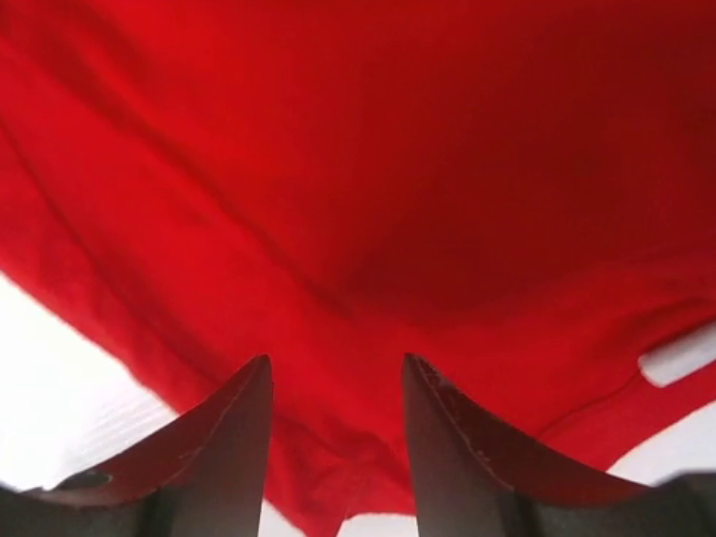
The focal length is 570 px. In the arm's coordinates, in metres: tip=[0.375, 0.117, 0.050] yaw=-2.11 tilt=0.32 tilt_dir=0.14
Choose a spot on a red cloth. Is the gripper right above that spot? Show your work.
Red cloth: pixel (512, 163)
Going straight down, the gripper lands at: (355, 306)
Error right in the picture ~ 0.038 m
Error up in the picture ~ 0.050 m
Picture right, in the arm's axes = (cos(yaw), sin(yaw)) = (cos(-2.11), sin(-2.11)) = (-0.513, -0.858)
Picture up, in the arm's axes = (-sin(yaw), cos(yaw)) = (0.858, -0.513)
Move = error right * picture right + error up * picture up = 0.038 * (-0.513, -0.858) + 0.050 * (0.858, -0.513) = (0.023, -0.058) m
Goal = tip + move = (0.375, 0.117) + (0.023, -0.058) = (0.398, 0.059) m
Distance to move = sqrt(0.023**2 + (-0.058)**2) = 0.062 m
Lined up (within 0.02 m)? 0.062 >= 0.02, so no
